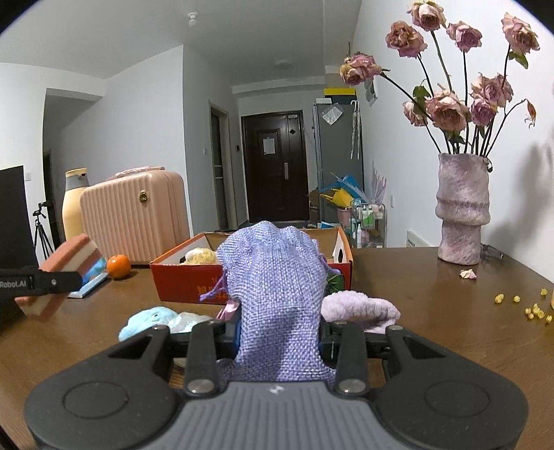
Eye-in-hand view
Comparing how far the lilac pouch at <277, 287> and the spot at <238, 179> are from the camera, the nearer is the lilac pouch at <277, 287>.
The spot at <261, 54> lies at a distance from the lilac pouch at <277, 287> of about 3.9 m.
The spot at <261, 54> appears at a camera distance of 2.9 m.
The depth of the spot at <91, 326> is 0.3 m.
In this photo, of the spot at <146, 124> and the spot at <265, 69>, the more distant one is the spot at <265, 69>.
